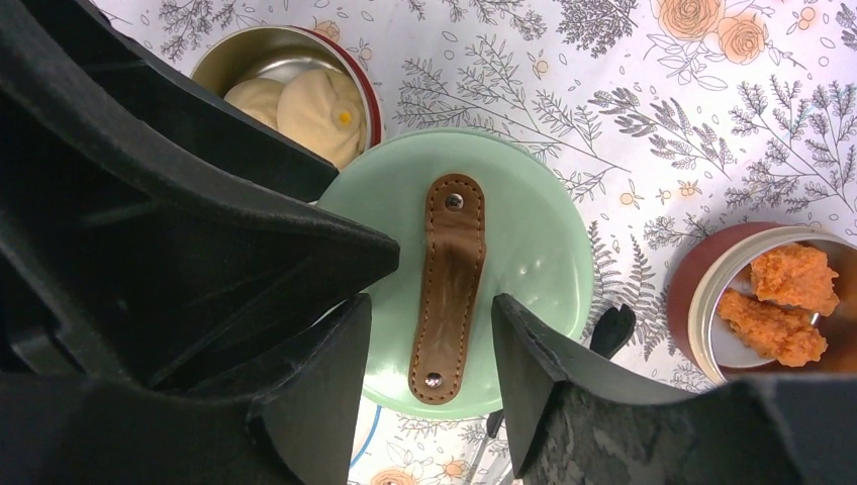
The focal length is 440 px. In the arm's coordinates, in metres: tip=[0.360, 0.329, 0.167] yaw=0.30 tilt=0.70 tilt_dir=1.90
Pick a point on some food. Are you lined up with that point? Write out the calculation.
Food: pixel (775, 330)
Where the gripper would land if lowered vertically: (430, 301)
Error right in the image ≈ 0.217 m
Error up in the image ≈ -0.060 m
Image right, in the arm's axes = (cos(yaw), sin(yaw)) = (cos(0.30), sin(0.30)) = (0.955, 0.296)
Image up, in the arm's axes = (-sin(yaw), cos(yaw)) = (-0.296, 0.955)
Move = error right · image right + error up · image up = 0.217 · (0.955, 0.296) + (-0.060) · (-0.296, 0.955) = (0.225, 0.007) m
Target = tip + move = (0.360, 0.329) + (0.225, 0.007) = (0.585, 0.336) m
Distance to move = √(0.225² + 0.007²) = 0.225 m
Lined up (within 0.02 m)? 0.225 ≥ 0.02, so no
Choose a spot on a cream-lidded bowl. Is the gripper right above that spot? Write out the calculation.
Cream-lidded bowl: pixel (712, 272)
Where the gripper would land if lowered vertically: (430, 301)
Error right in the image ≈ 0.171 m
Error up in the image ≈ -0.020 m (measured in the arm's xy plane; from this camera angle, the point appears above the landing spot)
Image right, in the arm's axes = (cos(yaw), sin(yaw)) = (cos(0.30), sin(0.30)) = (0.955, 0.296)
Image up, in the arm's axes = (-sin(yaw), cos(yaw)) = (-0.296, 0.955)
Move = error right · image right + error up · image up = 0.171 · (0.955, 0.296) + (-0.020) · (-0.296, 0.955) = (0.169, 0.032) m
Target = tip + move = (0.360, 0.329) + (0.169, 0.032) = (0.529, 0.361) m
Distance to move = √(0.169² + 0.032²) = 0.172 m
Lined up (within 0.02 m)? 0.172 ≥ 0.02, so no
